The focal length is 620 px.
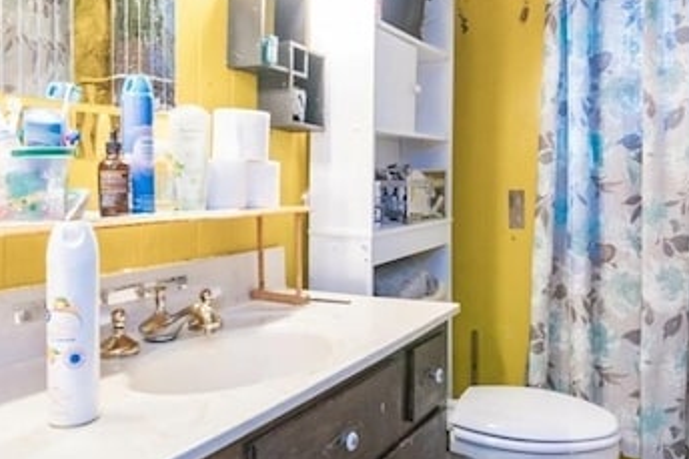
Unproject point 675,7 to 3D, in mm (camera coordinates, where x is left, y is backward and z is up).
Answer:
(-1049, -1813, 703)

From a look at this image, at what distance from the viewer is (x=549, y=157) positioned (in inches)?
80.3

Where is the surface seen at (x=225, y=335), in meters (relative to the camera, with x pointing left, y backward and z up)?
(0.22, -1.25, -0.20)

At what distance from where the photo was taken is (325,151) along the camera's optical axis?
1.67 m

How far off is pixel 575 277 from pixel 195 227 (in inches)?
50.4

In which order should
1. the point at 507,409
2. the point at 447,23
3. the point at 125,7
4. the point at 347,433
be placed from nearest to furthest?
the point at 347,433, the point at 125,7, the point at 507,409, the point at 447,23

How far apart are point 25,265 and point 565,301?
1643mm

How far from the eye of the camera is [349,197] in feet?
5.42

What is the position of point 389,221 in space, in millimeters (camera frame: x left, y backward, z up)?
(-143, -1883, 28)

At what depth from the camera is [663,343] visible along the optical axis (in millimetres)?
1886

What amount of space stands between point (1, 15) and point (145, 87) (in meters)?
0.23

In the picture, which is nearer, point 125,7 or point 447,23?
point 125,7

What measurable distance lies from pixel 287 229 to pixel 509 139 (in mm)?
996

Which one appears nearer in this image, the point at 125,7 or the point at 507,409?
the point at 125,7

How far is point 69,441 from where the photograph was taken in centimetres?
74

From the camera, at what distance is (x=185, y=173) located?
3.85 feet

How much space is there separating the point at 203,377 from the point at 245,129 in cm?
49

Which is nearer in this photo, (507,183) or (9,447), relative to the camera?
(9,447)

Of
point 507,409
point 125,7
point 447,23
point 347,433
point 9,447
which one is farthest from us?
point 447,23

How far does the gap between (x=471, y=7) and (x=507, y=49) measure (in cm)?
22

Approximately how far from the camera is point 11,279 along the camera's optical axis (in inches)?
41.8

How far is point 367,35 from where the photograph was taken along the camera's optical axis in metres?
1.59

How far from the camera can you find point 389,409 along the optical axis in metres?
1.14
